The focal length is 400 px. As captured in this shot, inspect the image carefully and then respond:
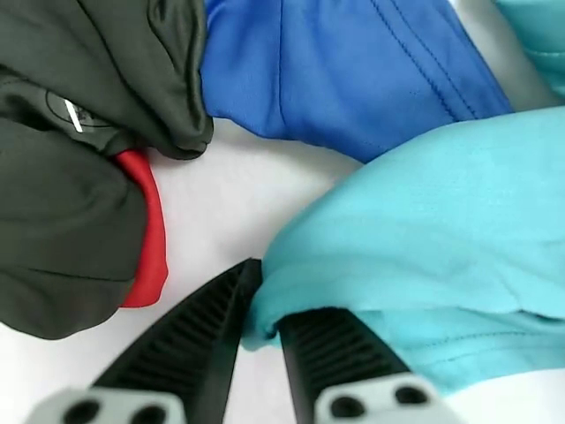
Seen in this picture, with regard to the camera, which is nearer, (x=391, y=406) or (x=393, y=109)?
(x=391, y=406)

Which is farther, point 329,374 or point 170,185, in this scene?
point 170,185

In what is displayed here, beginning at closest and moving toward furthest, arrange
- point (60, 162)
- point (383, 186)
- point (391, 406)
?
point (391, 406) < point (383, 186) < point (60, 162)

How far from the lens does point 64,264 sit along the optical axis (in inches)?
6.33

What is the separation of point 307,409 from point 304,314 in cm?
3.0

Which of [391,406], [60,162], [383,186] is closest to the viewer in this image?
[391,406]

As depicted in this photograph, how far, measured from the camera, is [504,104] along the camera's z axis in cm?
15.6

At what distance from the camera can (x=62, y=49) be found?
5.72 inches

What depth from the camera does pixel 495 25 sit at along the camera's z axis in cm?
15.9

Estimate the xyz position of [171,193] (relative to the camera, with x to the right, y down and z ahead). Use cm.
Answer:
(-5.4, -0.9, 19.6)

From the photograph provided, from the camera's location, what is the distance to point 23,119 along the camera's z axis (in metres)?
0.156

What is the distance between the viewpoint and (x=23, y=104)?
152mm

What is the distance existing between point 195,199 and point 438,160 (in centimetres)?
11.5

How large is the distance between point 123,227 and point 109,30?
0.080 meters

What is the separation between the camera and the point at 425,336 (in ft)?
0.499

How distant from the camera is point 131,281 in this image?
179 mm

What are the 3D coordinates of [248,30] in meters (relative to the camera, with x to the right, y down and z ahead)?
(-0.014, -0.073, 0.161)

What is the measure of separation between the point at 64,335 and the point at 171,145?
0.312 ft

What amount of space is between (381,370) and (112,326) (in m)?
0.166

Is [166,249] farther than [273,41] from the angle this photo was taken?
Yes

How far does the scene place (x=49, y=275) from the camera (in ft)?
0.521

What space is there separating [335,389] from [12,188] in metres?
0.138

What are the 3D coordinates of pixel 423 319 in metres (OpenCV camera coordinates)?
(0.053, 0.040, 0.150)
